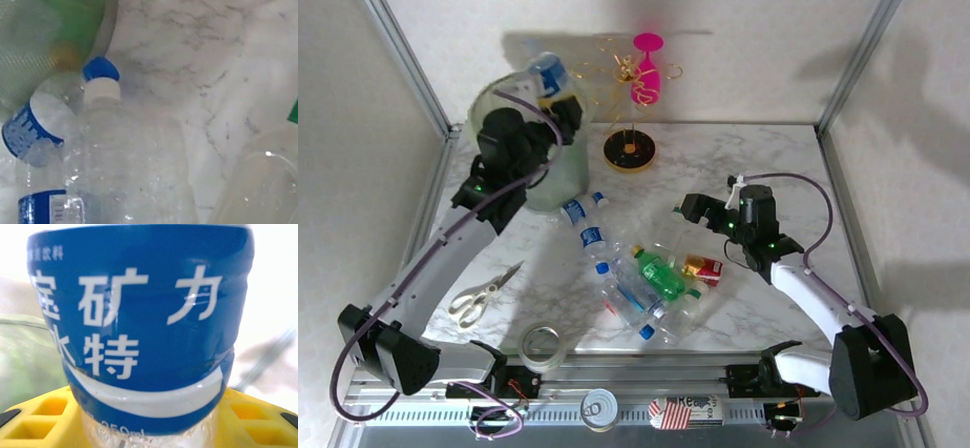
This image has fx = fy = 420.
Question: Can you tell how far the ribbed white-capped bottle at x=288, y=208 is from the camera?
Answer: 20.1 centimetres

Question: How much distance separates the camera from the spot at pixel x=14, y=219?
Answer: 46.0 centimetres

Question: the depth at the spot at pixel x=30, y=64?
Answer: 40.4 centimetres

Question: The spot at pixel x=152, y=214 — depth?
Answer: 33.1 centimetres

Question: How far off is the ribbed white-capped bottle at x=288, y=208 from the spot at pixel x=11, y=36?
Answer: 27.9 centimetres

